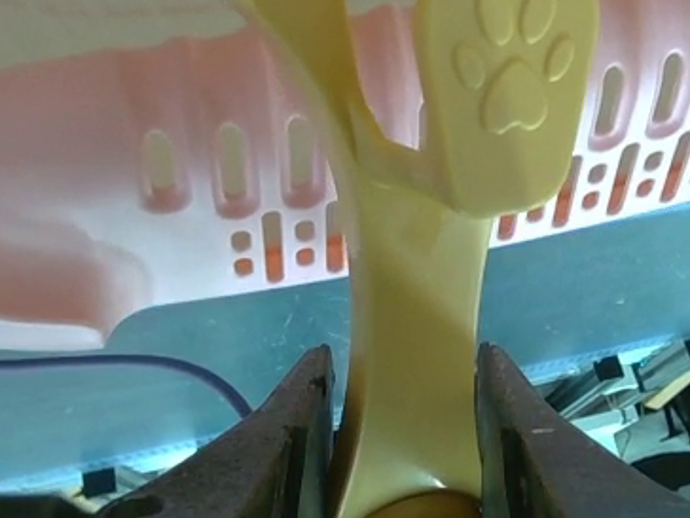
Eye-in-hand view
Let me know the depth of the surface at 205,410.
About 0.607 m.
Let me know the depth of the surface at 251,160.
About 0.135 m.
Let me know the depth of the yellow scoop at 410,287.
About 0.110 m.
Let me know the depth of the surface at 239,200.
About 0.140 m.
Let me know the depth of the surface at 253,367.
About 0.522 m.
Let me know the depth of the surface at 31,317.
About 0.134 m.
